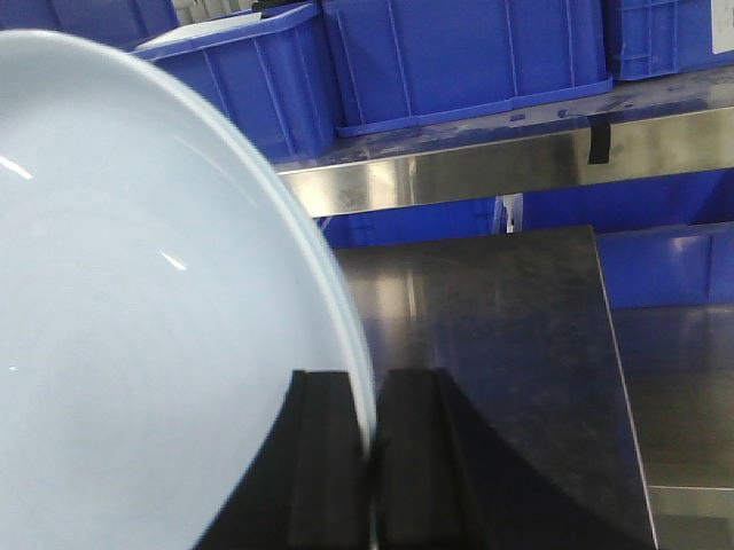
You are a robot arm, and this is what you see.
The depth at the spot at pixel [249, 442] is 148 mm.
Measured in 3D, the distance from the spot at pixel [321, 450] to the spot at pixel [249, 442] is 65 mm.
Straight-line distance, the spot at pixel [606, 134] to the spot at pixel [227, 249]: 473 mm.
From the lens, the spot at pixel [218, 221] is about 145 mm away.
From the spot at pixel [218, 221] to the spot at pixel [614, 28] it is 667 mm.
Checking the spot at pixel [321, 450] against the spot at pixel [630, 206], the one with less depth is the spot at pixel [321, 450].
The camera is separated from the spot at pixel [227, 249] by 147 mm.
The distance between the camera and the spot at pixel [614, 28] comes out to 668 mm.
